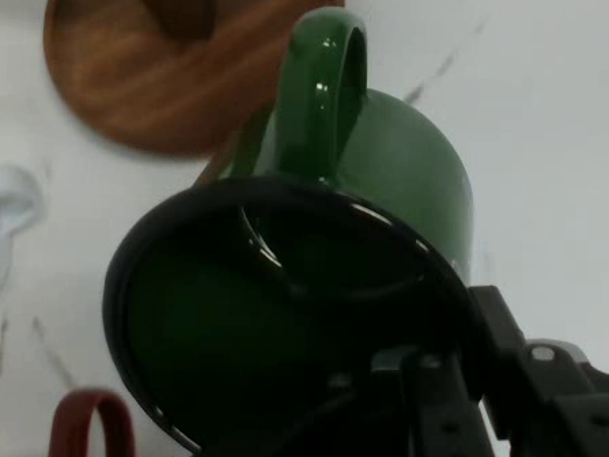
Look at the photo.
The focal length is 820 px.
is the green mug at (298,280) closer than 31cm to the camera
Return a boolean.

true

